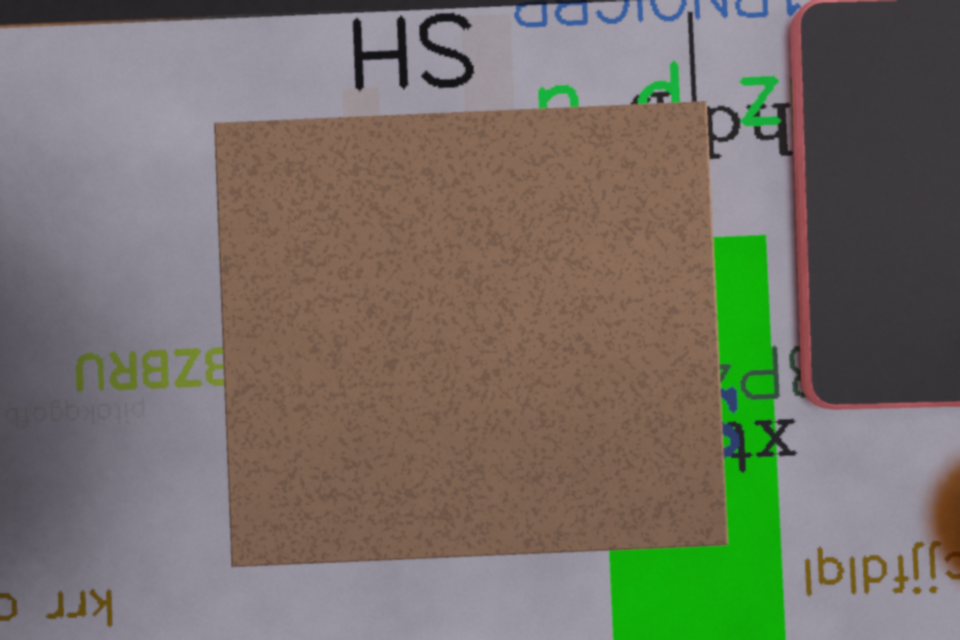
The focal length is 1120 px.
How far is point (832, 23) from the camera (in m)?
0.418
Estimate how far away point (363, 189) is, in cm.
37.4
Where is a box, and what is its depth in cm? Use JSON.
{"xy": [469, 334], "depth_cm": 37.3}
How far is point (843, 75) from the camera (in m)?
0.417
